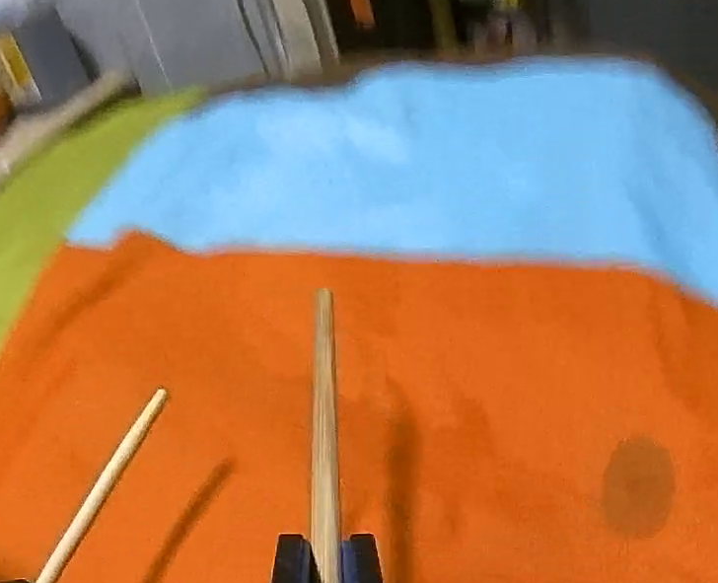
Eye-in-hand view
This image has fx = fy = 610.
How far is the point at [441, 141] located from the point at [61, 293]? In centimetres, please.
approximately 20.9 cm
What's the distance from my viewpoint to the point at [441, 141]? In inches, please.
approximately 12.0 in
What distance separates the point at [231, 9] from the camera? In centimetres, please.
approximately 65.8 cm
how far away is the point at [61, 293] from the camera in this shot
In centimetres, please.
approximately 28.6 cm
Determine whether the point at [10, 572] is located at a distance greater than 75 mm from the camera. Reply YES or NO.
YES
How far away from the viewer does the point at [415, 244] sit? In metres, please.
approximately 0.251 m
